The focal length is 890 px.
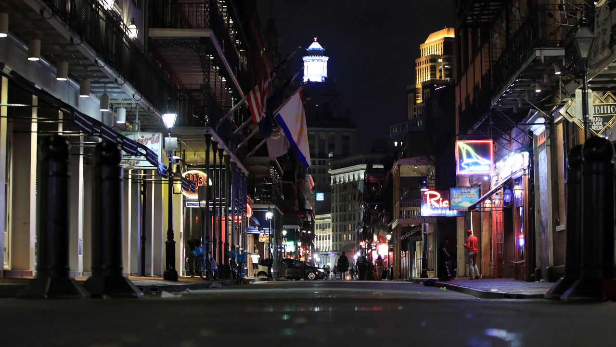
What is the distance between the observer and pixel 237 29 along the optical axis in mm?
48938

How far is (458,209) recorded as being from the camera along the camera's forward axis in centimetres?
3538

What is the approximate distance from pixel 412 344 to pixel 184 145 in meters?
32.1

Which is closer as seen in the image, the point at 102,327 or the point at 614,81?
the point at 102,327

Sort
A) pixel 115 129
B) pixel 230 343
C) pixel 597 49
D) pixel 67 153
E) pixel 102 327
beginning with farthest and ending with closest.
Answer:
pixel 115 129 → pixel 597 49 → pixel 67 153 → pixel 102 327 → pixel 230 343

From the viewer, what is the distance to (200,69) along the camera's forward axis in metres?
36.5

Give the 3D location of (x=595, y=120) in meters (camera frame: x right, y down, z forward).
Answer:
(5.61, -1.04, 17.48)

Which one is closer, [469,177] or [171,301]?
[171,301]

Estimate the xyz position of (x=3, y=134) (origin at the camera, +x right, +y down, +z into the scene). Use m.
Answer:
(-5.57, -0.71, 16.38)

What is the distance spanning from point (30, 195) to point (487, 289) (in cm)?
962

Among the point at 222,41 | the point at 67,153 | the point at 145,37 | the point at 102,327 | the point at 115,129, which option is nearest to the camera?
the point at 102,327

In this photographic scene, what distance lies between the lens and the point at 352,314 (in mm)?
7336

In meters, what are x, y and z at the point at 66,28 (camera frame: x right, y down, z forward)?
(-4.70, -2.82, 17.42)

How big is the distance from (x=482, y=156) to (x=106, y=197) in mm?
24747

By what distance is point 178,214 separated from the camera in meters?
36.4

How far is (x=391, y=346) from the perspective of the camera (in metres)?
4.54

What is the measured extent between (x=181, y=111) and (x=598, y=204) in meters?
25.2

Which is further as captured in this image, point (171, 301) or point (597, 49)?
point (597, 49)

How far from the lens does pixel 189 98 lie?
32906 mm

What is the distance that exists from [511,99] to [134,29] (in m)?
12.4

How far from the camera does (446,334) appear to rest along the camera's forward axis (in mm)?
5289

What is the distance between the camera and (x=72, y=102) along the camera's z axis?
21.5 m

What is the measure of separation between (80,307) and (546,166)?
19.7 metres
